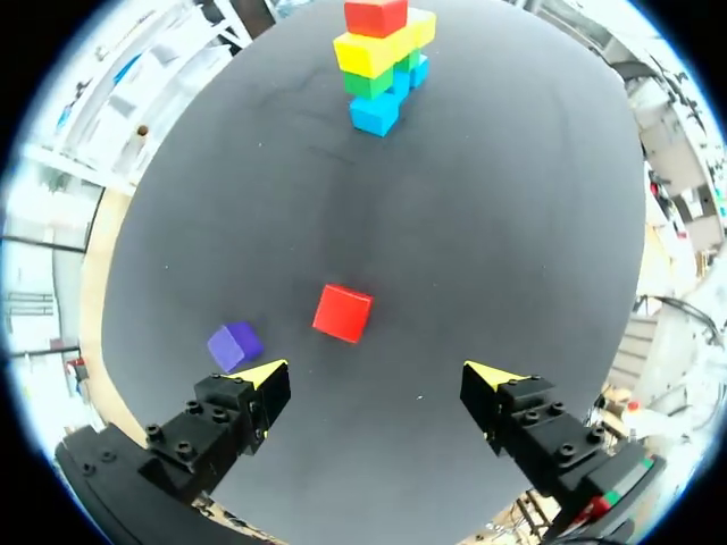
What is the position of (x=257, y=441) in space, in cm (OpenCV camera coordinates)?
(-4.2, 5.9, 6.3)

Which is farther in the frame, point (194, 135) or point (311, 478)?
point (194, 135)

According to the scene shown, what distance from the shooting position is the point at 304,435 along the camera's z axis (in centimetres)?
17.2

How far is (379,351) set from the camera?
0.173 m

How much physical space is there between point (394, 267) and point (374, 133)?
0.120 m

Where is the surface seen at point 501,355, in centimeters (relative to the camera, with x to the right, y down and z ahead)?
(10.2, 6.3, 16.5)

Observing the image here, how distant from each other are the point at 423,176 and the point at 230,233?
0.578ft

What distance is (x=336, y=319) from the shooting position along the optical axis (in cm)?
14.7

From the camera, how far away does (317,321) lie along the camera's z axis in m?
0.148

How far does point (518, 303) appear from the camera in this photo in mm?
166

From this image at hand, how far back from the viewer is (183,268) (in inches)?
7.47

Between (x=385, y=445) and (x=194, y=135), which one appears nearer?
(x=385, y=445)

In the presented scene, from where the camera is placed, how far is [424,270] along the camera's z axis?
17.3 cm

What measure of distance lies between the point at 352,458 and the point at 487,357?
0.482 ft

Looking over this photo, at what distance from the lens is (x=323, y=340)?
0.578ft

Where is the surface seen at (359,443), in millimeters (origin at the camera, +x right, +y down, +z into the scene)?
(-13, 143, 169)

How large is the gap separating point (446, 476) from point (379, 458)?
7.1 cm

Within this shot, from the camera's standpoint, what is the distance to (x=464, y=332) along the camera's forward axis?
169 millimetres

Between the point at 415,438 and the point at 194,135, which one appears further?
the point at 194,135

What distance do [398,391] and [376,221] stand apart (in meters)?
0.132

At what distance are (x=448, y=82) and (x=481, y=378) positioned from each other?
27.0cm
